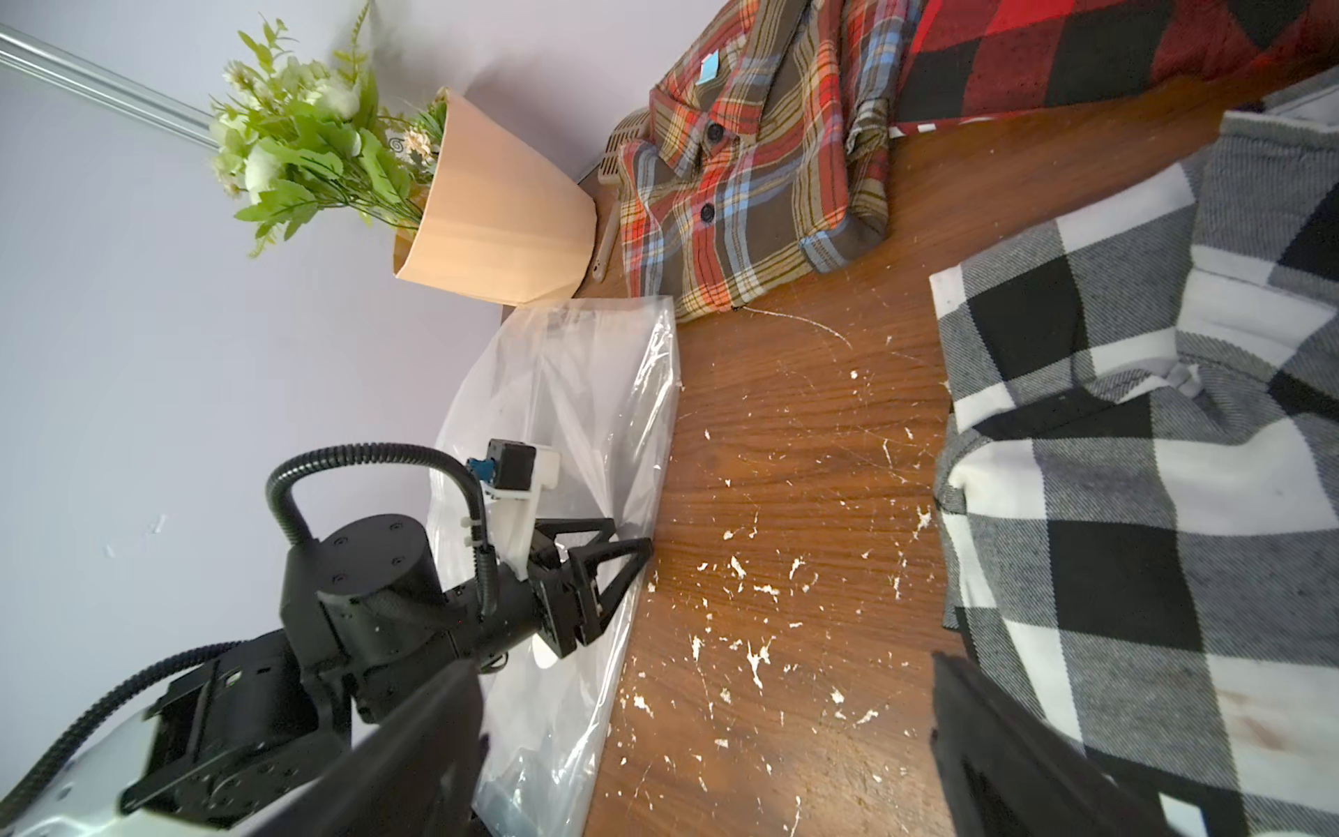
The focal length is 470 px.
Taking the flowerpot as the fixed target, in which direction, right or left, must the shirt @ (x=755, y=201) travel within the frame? left
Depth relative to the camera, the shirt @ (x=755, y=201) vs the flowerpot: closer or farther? closer
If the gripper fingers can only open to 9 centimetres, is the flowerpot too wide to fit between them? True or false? true
